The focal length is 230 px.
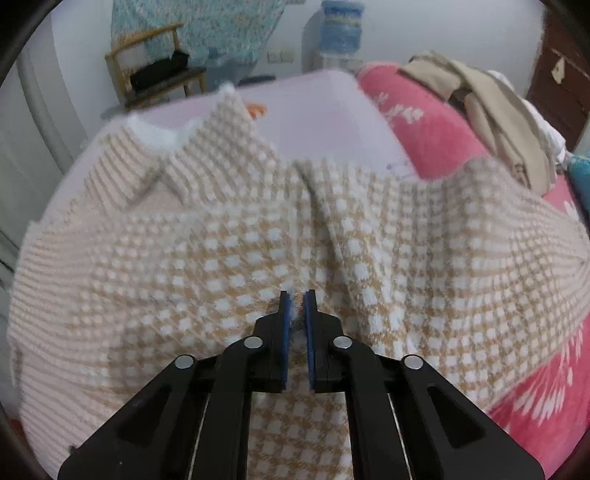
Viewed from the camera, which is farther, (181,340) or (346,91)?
(346,91)

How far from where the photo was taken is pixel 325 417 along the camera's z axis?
0.098 meters

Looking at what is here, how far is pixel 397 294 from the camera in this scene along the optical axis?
0.391 feet

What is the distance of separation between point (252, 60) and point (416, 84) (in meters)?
1.324

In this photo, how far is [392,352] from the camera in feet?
0.319

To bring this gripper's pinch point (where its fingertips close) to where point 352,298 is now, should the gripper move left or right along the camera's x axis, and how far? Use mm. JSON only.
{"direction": "right", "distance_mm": 26}

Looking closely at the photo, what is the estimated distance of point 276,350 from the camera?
0.254 feet

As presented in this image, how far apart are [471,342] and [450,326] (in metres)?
0.018

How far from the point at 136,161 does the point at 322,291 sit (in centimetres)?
23.2

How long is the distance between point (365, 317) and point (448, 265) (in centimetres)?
5.5

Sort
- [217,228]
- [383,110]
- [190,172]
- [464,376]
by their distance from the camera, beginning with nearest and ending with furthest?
[464,376], [217,228], [190,172], [383,110]

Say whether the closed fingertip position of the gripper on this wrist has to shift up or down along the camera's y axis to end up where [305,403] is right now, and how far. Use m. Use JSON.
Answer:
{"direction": "down", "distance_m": 0.052}

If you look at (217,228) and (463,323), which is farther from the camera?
(217,228)

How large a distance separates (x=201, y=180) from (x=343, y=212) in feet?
0.407

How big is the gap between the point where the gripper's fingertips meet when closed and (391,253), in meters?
0.062

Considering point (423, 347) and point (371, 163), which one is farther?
point (371, 163)

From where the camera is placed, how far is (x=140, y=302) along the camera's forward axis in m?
0.112

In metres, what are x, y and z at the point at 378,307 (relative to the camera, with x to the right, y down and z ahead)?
(0.040, 0.033, 0.108)

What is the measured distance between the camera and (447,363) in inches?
3.50

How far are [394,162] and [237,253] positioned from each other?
16.3 centimetres

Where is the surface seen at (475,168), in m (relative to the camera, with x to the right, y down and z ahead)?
(0.114, -0.049, 0.110)

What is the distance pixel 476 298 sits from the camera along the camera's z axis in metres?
0.092

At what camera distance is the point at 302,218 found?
0.143 metres

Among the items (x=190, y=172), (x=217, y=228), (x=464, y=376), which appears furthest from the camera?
(x=190, y=172)

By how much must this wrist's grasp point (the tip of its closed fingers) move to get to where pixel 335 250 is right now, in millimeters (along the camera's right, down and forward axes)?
(19, -33, 3)

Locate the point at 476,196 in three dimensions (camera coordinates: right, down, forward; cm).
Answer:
(11.0, -2.9, 10.8)

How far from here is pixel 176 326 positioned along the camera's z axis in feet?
0.349
